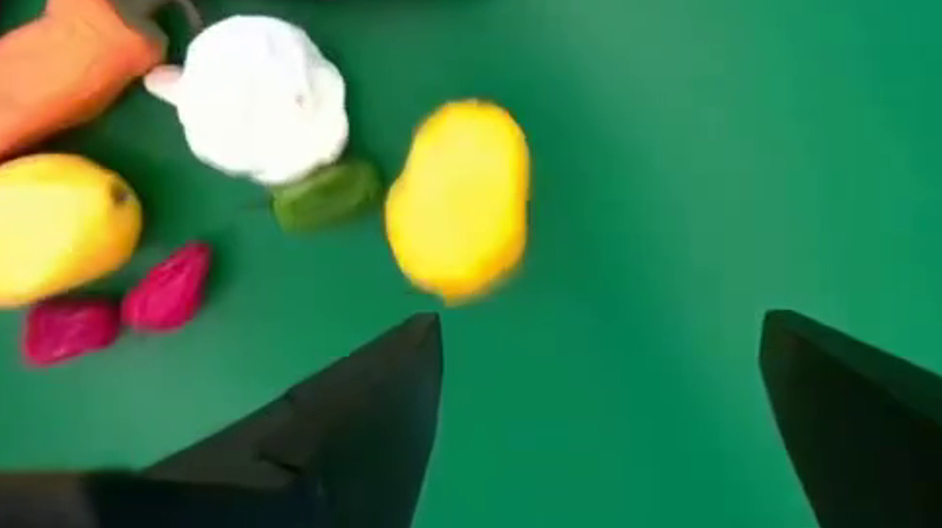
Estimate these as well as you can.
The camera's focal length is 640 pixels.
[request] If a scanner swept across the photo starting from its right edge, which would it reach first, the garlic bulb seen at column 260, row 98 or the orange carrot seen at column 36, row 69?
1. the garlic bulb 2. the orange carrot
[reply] 1
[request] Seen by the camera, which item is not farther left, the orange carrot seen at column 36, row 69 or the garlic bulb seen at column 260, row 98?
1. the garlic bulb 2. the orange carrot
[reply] 1
